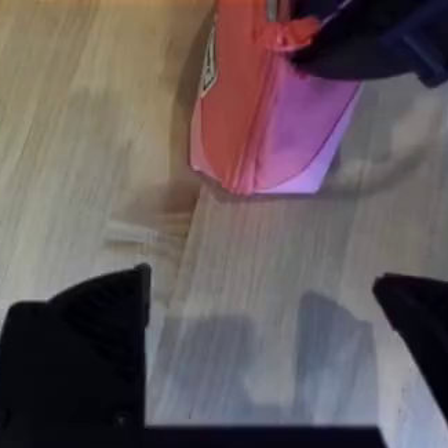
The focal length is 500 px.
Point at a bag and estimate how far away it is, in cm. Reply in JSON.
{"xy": [273, 112], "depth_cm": 23.0}
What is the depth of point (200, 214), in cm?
29.0
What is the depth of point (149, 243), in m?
0.284
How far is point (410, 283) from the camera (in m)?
0.200
